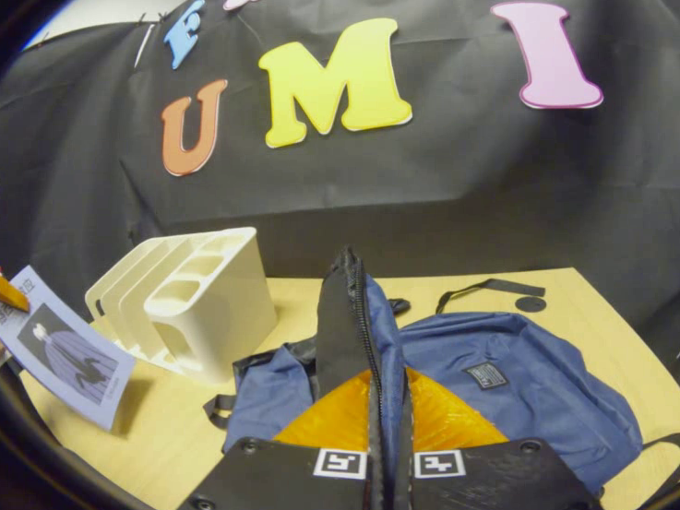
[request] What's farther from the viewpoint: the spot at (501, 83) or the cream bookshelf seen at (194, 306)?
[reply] the spot at (501, 83)
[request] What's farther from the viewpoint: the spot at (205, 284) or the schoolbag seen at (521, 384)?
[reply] the spot at (205, 284)
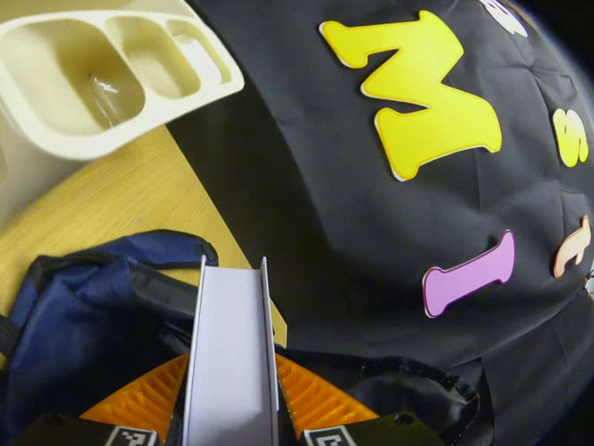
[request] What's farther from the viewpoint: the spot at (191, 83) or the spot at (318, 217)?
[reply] the spot at (318, 217)
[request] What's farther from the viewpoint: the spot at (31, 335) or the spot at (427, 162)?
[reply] the spot at (427, 162)
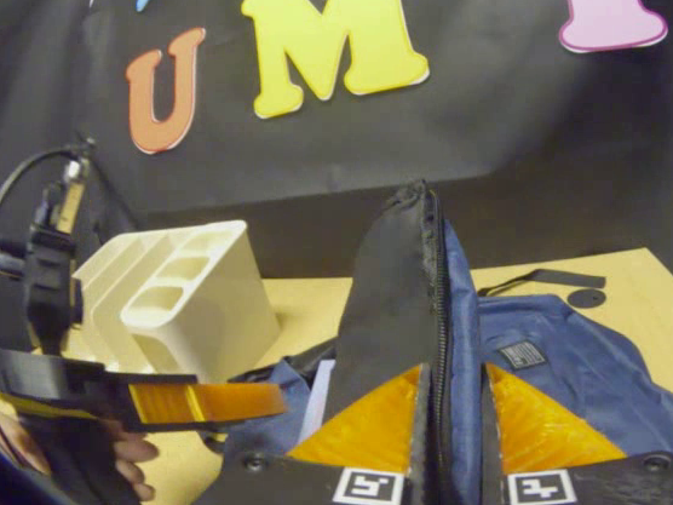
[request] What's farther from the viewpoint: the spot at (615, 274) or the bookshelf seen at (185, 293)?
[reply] the spot at (615, 274)
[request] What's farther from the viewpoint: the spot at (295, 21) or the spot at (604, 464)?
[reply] the spot at (295, 21)
